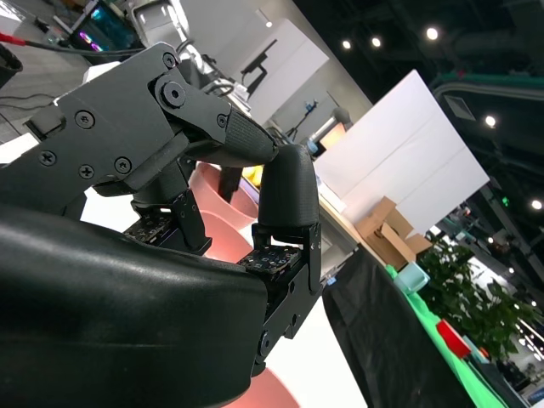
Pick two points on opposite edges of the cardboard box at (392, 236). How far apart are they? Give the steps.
Real size ≈ 39.0 cm
Edges: (371, 213), (415, 260)
Size in the image = sqrt((415 - 371)^2 + (260 - 213)^2) = 64 px
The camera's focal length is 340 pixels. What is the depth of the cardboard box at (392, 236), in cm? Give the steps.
Distance = focal length * real size / size in the image = 340 * 39.0 / 64 = 207.2 cm
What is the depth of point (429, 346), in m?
0.819
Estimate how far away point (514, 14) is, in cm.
240.3
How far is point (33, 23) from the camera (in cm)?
229.4
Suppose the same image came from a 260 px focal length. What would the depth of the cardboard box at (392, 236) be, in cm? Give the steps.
Distance = focal length * real size / size in the image = 260 * 39.0 / 64 = 158.4 cm
